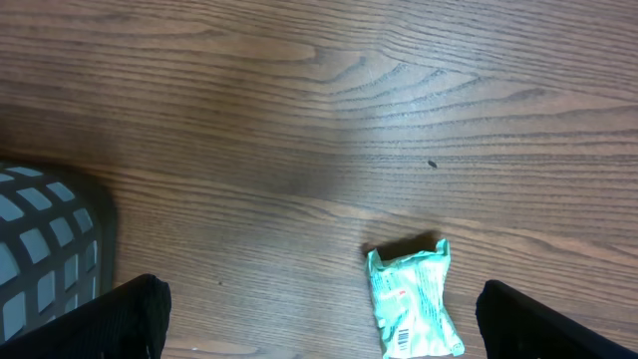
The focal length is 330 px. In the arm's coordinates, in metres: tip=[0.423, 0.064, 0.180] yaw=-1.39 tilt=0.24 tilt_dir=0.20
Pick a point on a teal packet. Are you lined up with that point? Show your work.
Teal packet: at (415, 324)
Going straight down, the gripper lands at: (320, 174)
Offset right in the image ≈ 0.083 m
Offset up in the image ≈ -0.129 m
Image right, in the arm's axes = (cos(yaw), sin(yaw)) = (cos(-1.39), sin(-1.39)) = (0.180, -0.984)
Image up, in the arm's axes = (-sin(yaw), cos(yaw)) = (0.984, 0.180)
Move = offset right × image right + offset up × image up = 0.083 × (0.180, -0.984) + (-0.129) × (0.984, 0.180) = (-0.112, -0.105) m
New position = tip + move = (0.423, 0.064) + (-0.112, -0.105) = (0.311, -0.041) m
Length of the move = √((-0.112)² + (-0.105)²) = 0.154 m
Lined up (within 0.02 m)? 0.154 ≥ 0.02, so no
